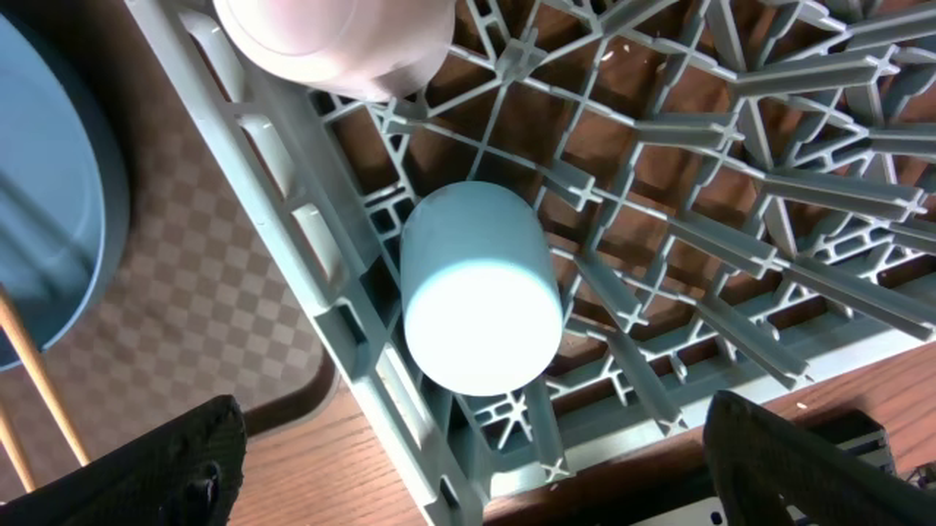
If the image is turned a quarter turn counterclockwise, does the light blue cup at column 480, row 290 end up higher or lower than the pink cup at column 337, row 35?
Higher.

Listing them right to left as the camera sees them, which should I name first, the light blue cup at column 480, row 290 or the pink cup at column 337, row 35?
The light blue cup.

